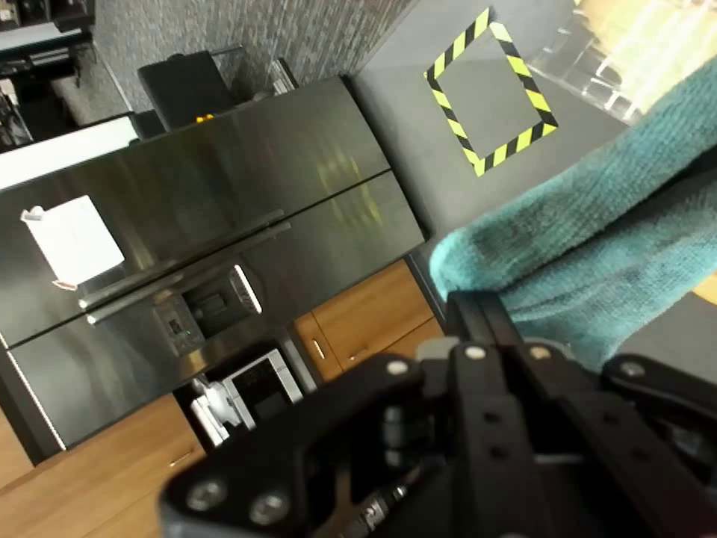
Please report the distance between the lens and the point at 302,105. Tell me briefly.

I'd say 2.85 meters.

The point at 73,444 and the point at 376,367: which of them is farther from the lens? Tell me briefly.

The point at 73,444 is further away.

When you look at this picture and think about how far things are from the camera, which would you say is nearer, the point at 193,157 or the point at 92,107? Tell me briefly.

Pretty sure it's the point at 193,157.

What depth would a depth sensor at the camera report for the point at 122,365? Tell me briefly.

Roughly 2.40 meters from the viewpoint.

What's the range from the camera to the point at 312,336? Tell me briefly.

Estimated at 2.72 meters.

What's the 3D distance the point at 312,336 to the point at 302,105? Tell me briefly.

Around 1.19 meters.

